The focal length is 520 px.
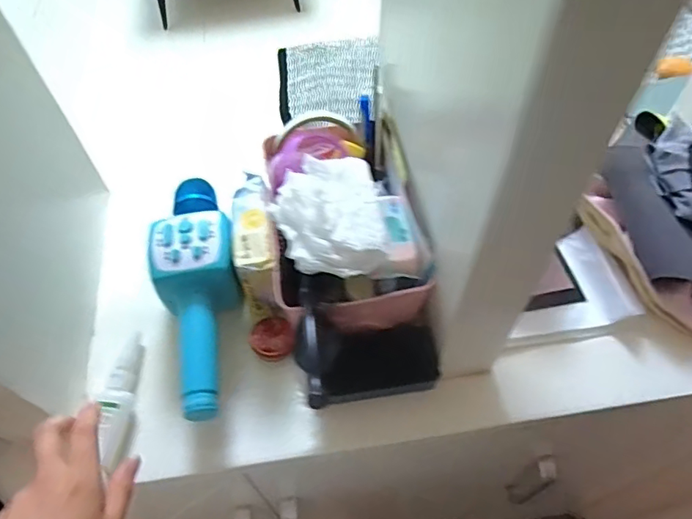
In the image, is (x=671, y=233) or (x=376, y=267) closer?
(x=376, y=267)

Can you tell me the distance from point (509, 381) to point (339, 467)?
0.832 meters

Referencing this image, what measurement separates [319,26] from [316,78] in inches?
45.11

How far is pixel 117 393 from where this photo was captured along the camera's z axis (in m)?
0.455

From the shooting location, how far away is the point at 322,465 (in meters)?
1.174

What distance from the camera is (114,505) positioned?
14.12 inches

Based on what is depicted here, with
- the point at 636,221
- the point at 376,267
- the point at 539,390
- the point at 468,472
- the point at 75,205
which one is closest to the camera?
the point at 376,267

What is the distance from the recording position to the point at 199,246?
0.462 m

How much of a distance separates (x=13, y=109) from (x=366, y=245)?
34.2cm

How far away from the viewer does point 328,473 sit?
1.178 meters

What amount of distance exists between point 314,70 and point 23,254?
1.128 meters

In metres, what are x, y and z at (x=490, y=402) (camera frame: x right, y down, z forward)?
(0.127, 0.126, 0.459)

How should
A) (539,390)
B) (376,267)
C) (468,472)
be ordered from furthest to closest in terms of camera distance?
1. (468,472)
2. (539,390)
3. (376,267)

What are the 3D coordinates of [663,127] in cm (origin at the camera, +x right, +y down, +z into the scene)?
(34.9, -14.5, 57.2)

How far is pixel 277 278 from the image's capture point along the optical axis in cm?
41.5

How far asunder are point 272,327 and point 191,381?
0.095m

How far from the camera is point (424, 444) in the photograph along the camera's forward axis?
1.200 meters

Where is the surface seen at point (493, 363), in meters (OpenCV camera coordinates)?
(0.133, 0.094, 0.469)

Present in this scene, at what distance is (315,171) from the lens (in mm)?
430

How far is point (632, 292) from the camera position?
0.494m

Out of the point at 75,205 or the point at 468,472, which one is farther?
the point at 468,472

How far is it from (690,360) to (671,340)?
0.073 feet

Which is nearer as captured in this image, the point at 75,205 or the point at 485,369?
the point at 485,369
